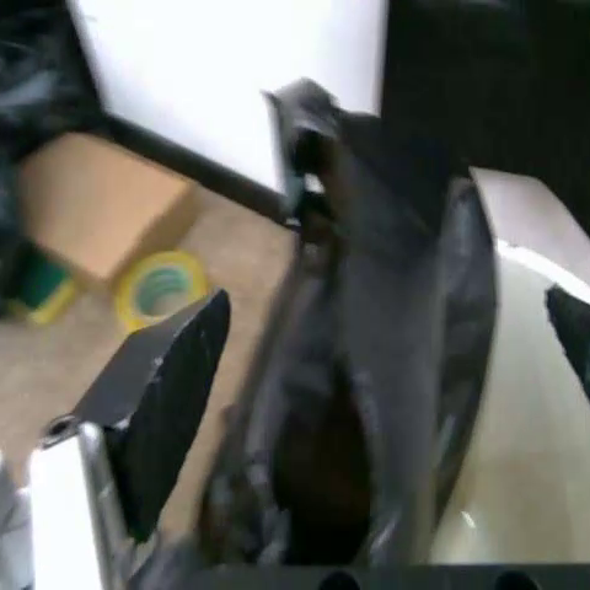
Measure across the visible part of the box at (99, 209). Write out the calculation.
Physical size ≈ 20.7 cm
Edge pixels: (70, 272), (127, 151)
Size in pixels = sqrt((127 - 70)^2 + (272 - 151)^2) = 134 px
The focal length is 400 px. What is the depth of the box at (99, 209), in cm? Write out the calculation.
Depth = focal length * physical size / size in pixels = 400 * 20.7 / 134 = 61.8 cm
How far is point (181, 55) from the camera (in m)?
0.636
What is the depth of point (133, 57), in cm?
69.3
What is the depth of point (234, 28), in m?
0.560
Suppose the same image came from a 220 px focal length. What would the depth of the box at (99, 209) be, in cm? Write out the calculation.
Depth = focal length * physical size / size in pixels = 220 * 20.7 / 134 = 34.0 cm
